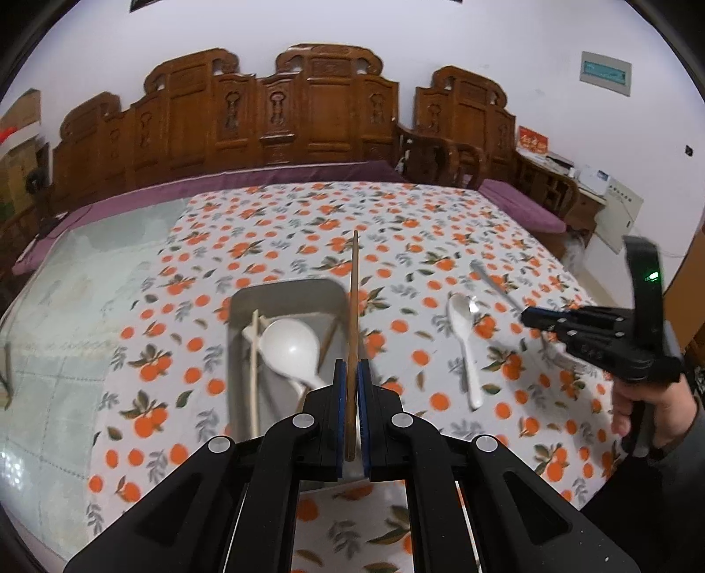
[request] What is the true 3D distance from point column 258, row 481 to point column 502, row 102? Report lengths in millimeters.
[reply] Looks like 1895 millimeters.
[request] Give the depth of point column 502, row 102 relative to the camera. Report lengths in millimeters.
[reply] Somewhere near 1127 millimeters.
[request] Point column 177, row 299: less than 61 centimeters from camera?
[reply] yes
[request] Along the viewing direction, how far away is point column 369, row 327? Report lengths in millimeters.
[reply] Around 320 millimeters.
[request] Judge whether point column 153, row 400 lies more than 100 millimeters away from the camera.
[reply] yes
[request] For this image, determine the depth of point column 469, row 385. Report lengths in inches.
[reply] About 11 inches.
